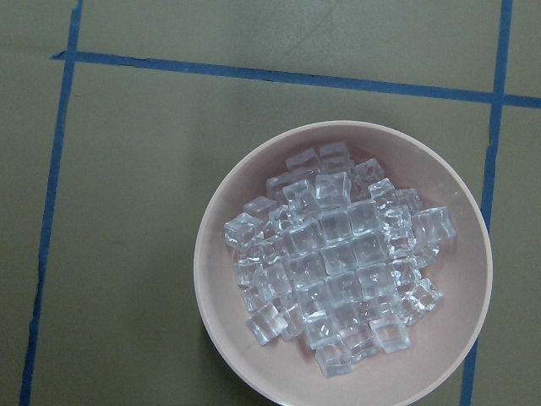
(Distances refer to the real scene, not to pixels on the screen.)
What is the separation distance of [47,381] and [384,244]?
1.098 feet

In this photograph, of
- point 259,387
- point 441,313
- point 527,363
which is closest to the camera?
point 259,387

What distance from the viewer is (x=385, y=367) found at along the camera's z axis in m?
0.30

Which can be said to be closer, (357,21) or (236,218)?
(236,218)

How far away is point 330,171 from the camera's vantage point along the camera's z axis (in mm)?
306

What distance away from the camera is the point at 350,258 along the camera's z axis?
0.998ft

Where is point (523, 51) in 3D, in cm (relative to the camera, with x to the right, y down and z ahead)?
(23.3, -13.9, 35.9)

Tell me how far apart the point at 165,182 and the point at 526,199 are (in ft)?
1.09

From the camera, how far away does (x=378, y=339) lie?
0.31 metres

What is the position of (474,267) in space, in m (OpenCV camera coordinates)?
(0.143, 0.047, 0.276)

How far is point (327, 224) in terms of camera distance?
30.3 cm

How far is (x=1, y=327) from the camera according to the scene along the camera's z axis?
0.37 m

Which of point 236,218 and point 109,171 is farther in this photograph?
point 109,171

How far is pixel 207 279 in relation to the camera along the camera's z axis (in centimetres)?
28.3

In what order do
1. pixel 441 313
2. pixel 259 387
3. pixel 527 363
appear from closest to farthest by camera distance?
1. pixel 259 387
2. pixel 441 313
3. pixel 527 363

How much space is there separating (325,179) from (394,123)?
109 millimetres

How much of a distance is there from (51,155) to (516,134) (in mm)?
435

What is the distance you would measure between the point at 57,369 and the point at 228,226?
22.6cm

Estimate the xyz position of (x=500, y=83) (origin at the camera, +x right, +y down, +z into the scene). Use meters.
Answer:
(0.211, -0.109, 0.360)

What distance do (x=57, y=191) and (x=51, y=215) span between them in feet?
0.08

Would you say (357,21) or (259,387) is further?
(357,21)

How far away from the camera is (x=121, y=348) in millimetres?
366

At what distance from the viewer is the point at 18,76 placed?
375mm
